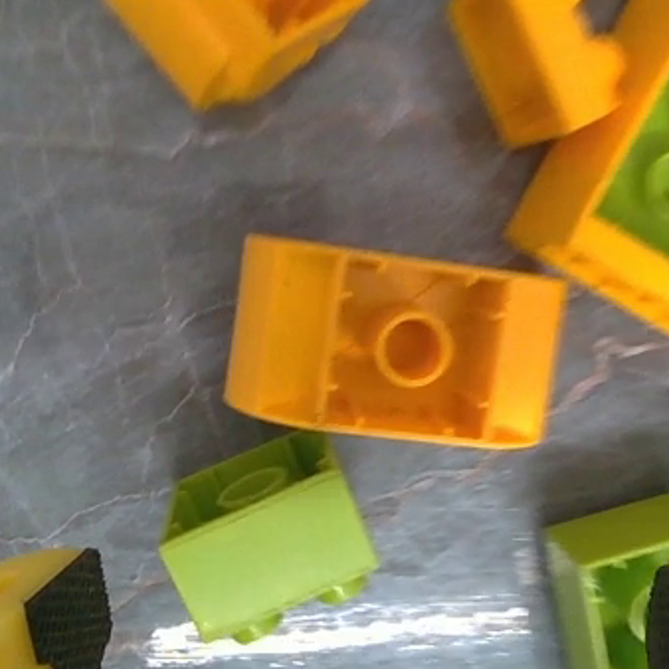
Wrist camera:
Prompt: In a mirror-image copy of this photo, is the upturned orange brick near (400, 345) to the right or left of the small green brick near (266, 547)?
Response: left

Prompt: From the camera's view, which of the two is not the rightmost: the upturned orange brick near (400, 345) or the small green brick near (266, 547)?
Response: the small green brick

